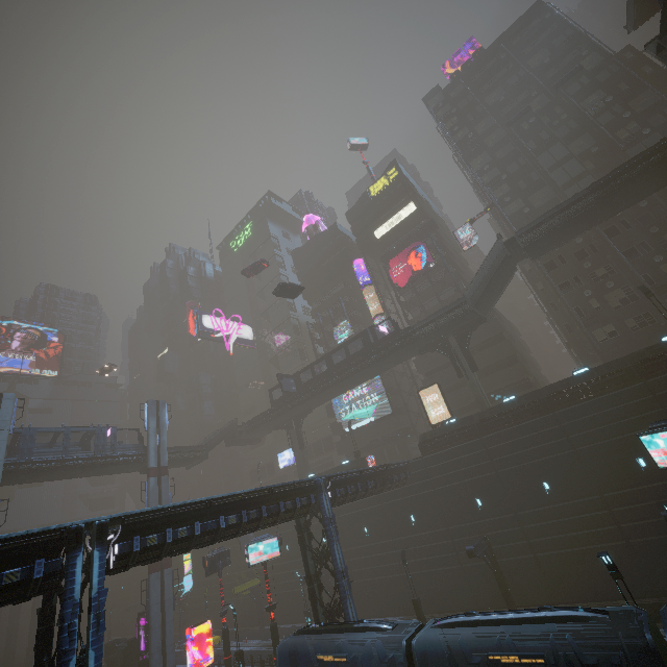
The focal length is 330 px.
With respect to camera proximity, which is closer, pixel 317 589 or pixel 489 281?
pixel 317 589

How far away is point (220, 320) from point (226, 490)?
37.3m

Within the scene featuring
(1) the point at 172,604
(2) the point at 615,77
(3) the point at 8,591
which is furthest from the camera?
(2) the point at 615,77

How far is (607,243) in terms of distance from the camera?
1340 inches

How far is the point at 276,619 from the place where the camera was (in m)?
39.3

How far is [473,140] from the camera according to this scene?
45688 millimetres

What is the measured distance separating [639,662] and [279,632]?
33.3 metres

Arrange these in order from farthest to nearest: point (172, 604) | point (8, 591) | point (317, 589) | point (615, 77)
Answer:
point (615, 77) → point (172, 604) → point (317, 589) → point (8, 591)

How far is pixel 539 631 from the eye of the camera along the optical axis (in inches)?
486

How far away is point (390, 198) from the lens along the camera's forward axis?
54406mm

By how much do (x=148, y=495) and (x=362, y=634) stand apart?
95.1 ft

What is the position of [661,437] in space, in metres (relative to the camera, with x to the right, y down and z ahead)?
(13.28, 4.20, 13.51)

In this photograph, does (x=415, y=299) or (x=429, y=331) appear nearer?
(x=429, y=331)

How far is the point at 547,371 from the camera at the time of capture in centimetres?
7531

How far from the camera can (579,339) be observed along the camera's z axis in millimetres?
35312

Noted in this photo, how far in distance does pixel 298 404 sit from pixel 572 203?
36.6 m

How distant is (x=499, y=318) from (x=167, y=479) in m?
45.2

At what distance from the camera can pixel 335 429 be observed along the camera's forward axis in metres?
52.4

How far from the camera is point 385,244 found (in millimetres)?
54500

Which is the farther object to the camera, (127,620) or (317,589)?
(127,620)

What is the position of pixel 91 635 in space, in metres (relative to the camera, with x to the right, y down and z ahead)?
(-8.49, 10.57, 11.69)

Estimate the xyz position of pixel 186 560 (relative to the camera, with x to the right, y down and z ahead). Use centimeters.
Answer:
(-2326, 3575, 5259)

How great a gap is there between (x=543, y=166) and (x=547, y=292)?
14.9m
